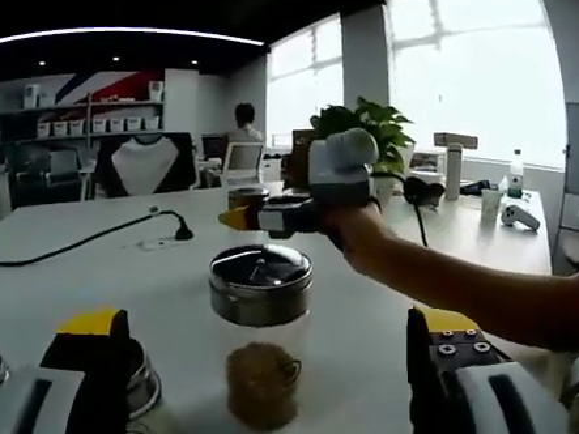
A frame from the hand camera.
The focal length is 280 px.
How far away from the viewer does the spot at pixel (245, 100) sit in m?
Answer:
4.61 meters
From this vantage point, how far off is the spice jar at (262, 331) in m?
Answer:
0.13 meters
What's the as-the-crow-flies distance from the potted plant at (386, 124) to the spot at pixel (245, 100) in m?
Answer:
4.29 meters
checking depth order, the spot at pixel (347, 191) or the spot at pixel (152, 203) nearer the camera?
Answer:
the spot at pixel (347, 191)
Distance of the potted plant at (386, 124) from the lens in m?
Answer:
0.88 meters
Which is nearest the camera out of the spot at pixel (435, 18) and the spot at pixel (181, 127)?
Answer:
the spot at pixel (435, 18)
